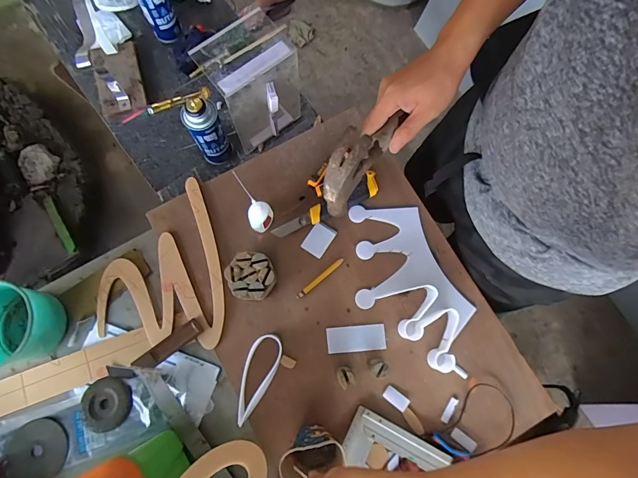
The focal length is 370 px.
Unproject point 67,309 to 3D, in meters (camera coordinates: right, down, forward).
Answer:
(-0.406, 0.113, 0.601)

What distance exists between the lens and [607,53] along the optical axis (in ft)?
0.858

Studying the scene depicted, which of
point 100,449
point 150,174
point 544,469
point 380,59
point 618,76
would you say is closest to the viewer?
point 618,76

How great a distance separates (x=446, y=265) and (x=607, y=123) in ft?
1.200

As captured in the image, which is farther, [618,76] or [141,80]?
[141,80]

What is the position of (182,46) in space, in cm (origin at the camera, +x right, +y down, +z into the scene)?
(-31.7, -44.6, 86.2)

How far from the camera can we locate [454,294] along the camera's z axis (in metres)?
0.604

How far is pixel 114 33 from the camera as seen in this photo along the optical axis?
881 millimetres

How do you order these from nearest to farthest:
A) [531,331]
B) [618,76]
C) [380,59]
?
[618,76], [531,331], [380,59]

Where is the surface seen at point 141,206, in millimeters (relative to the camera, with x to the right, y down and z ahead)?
(-688, -126, 1443)

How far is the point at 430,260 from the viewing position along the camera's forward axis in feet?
2.010

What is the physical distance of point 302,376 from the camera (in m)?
0.579

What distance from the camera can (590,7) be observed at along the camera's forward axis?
25.4 cm

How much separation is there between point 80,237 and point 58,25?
0.652 metres

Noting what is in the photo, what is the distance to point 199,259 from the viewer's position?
1.980ft

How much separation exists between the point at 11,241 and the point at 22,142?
1.184 feet

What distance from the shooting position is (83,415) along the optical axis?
1.846 ft

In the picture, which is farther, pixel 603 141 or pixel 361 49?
pixel 361 49

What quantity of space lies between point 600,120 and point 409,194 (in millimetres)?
363

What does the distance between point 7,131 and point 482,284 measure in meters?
1.567

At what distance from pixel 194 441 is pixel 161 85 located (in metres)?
0.762

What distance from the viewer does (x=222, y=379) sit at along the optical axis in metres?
0.589

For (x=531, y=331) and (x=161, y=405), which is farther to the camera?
(x=531, y=331)
